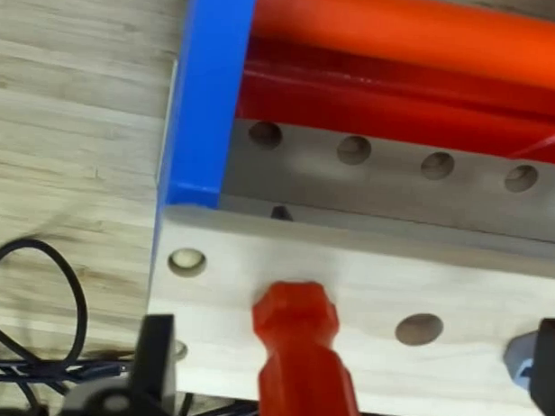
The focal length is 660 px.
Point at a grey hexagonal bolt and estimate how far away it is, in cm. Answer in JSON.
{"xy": [513, 361], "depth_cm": 21.1}
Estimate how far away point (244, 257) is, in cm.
18.8
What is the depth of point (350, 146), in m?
0.298
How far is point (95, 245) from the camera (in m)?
0.335
